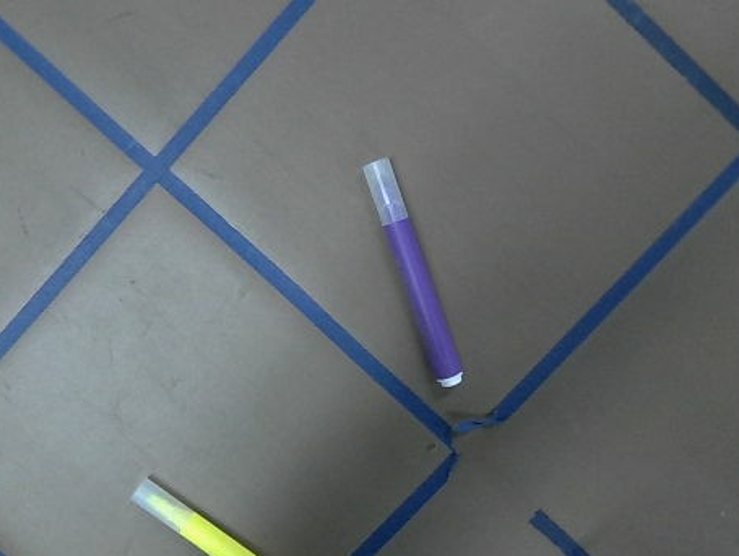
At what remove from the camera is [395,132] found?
42.8 centimetres

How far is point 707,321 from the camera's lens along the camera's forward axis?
1.442 ft

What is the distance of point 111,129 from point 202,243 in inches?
3.22

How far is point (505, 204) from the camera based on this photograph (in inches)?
17.03

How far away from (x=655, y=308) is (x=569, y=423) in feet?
0.268

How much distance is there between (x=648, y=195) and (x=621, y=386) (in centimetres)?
10.9

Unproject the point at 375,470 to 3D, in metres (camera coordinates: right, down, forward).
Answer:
(0.004, 0.113, 0.437)

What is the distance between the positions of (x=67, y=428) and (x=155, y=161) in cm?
16.4

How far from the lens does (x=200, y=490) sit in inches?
17.09

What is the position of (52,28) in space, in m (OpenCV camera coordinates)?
(-0.178, -0.140, 0.418)

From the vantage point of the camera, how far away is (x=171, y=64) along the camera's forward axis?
421 millimetres

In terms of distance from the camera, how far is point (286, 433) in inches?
17.10

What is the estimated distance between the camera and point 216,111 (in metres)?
0.424

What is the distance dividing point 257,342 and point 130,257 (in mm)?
88

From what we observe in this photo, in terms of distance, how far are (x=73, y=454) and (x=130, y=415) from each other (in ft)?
0.137

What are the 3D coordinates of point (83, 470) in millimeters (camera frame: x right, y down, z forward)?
(-169, 114, 431)

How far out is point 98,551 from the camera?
434 mm

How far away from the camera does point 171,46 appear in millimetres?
421
